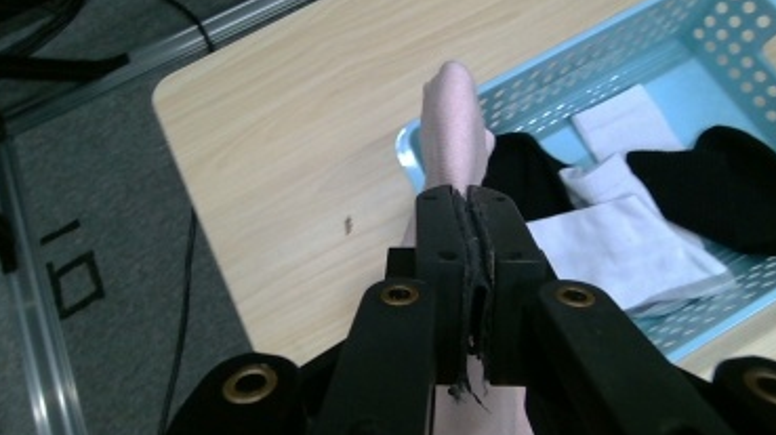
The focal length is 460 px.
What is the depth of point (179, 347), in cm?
98.3
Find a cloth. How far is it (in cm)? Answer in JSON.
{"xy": [623, 125], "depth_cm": 38.4}
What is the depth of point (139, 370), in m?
0.974
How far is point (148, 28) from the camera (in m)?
1.239
